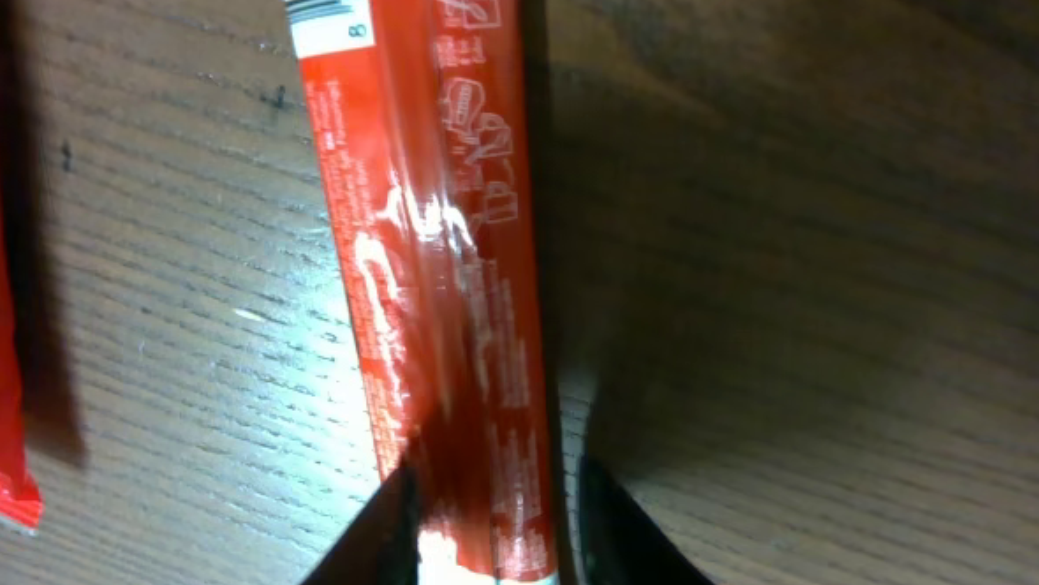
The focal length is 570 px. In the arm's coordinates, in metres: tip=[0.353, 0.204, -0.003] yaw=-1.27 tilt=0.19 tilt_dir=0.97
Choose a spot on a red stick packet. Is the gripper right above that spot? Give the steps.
Red stick packet: pixel (453, 252)
Going straight down, the gripper lands at: (483, 512)
Error right in the picture ≈ -0.003 m
Error up in the picture ≈ 0.045 m
Picture right, in the arm's axes = (cos(yaw), sin(yaw)) = (cos(-1.27), sin(-1.27)) = (0.296, -0.955)
Picture up, in the arm's axes = (-sin(yaw), cos(yaw)) = (0.955, 0.296)
Move = error right × picture right + error up × picture up = -0.003 × (0.296, -0.955) + 0.045 × (0.955, 0.296) = (0.042, 0.016) m
New position = tip + move = (0.353, 0.204) + (0.042, 0.016) = (0.395, 0.220) m
Distance to move = √(0.042² + 0.016²) = 0.045 m
Lined up (within 0.02 m)? 0.045 ≥ 0.02, so no
